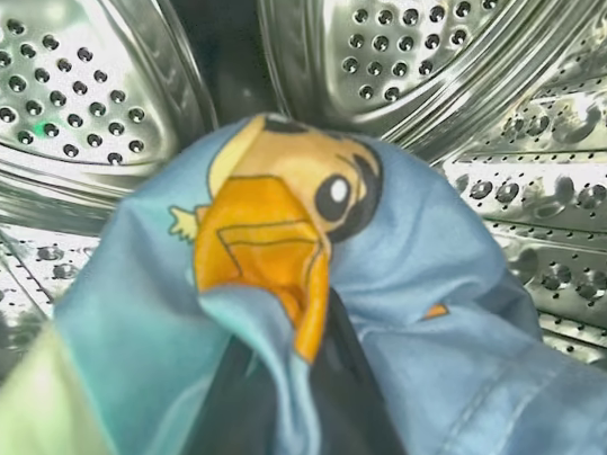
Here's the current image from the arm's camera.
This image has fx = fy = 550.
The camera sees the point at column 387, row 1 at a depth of 320 mm.
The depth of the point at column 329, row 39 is 323 mm.
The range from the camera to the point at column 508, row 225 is 296 mm.
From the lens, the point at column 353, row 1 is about 313 mm away.
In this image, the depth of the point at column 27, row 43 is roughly 311 mm.
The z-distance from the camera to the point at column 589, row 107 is 288 mm.
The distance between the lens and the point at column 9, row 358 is 277 mm.
